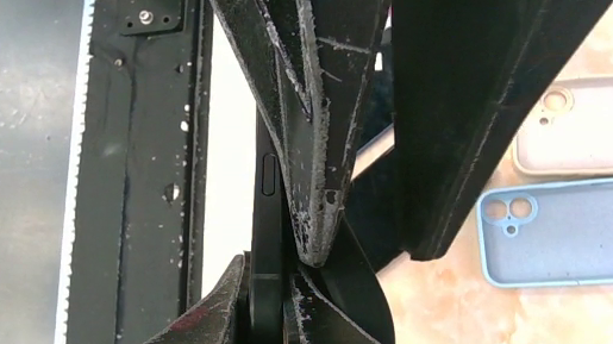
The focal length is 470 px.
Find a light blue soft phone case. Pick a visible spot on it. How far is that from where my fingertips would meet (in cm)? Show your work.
Where the fingertips would meet: pixel (267, 265), depth: about 14.9 cm
Light blue soft phone case: pixel (585, 232), depth: about 34.4 cm
Ahead = object depth - fingertip depth = 34.4 - 14.9 = 19.5 cm
Right of the fingertips: about 23.1 cm
Down from the fingertips: about 0.3 cm
Total distance = sqrt(ahead^2 + right^2 + down^2) = sqrt(19.5^2 + 23.1^2 + 0.3^2) = 30.2 cm
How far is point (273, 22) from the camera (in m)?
0.089
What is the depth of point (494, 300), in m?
0.356
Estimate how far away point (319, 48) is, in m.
0.071
